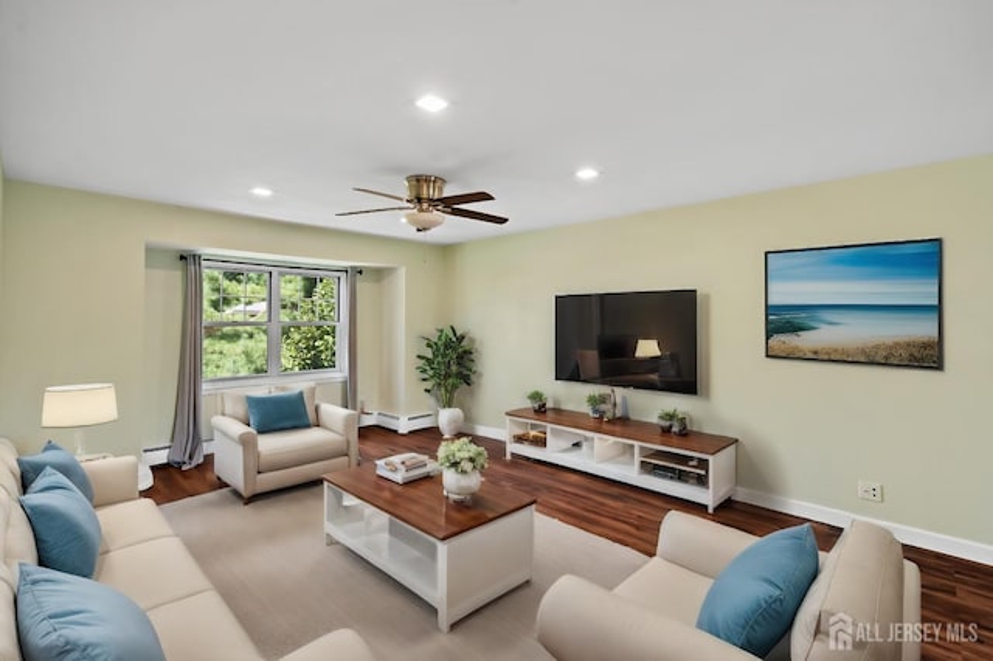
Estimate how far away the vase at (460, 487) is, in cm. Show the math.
Edges: (441, 479), (483, 479)
True span ≈ 23.2 cm
Span in the image = 483 - 441 = 42 px
Focal length ≈ 470 px
Distance from the camera = focal length * true span / span in the image = 470 * 23.2 / 42 = 259.6 cm
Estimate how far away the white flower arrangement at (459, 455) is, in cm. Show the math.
Edges: (436, 455), (488, 455)
True span ≈ 28.8 cm
Span in the image = 488 - 436 = 52 px
Distance from the camera = focal length * true span / span in the image = 470 * 28.8 / 52 = 260.3 cm
